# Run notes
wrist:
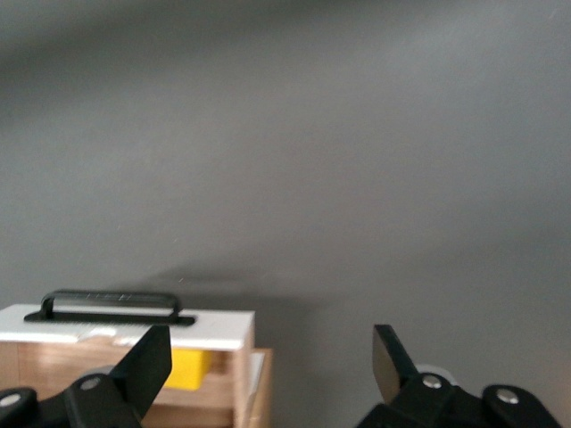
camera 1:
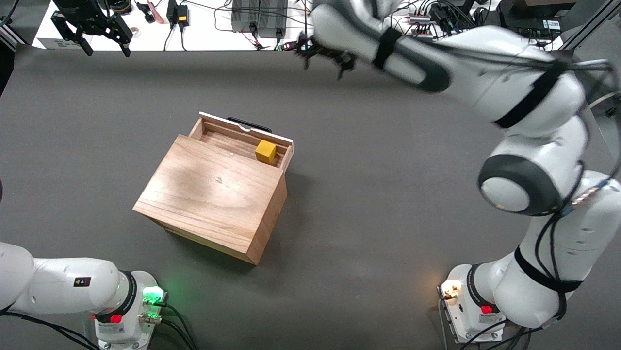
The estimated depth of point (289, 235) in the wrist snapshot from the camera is 53.3 cm.
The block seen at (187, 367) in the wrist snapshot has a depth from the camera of 40.8 cm.
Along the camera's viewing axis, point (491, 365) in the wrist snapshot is 55.3 cm out.
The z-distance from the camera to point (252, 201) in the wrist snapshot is 52.7 cm.
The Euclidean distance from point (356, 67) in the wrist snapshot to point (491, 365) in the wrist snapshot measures 51.4 cm.
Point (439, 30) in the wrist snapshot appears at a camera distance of 48.6 cm.
